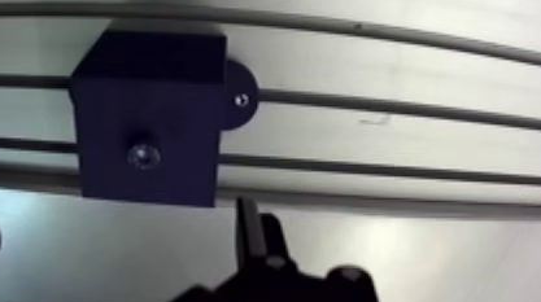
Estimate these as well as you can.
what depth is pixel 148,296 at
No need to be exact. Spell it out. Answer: sixteen inches
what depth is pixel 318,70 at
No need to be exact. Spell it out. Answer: twelve inches
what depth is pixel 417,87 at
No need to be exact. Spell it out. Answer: twelve inches
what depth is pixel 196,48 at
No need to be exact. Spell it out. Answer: eleven inches
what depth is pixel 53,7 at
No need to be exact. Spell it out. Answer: eleven inches
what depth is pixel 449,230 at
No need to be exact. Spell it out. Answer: fifteen inches
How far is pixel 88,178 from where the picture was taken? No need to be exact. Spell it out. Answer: ten inches
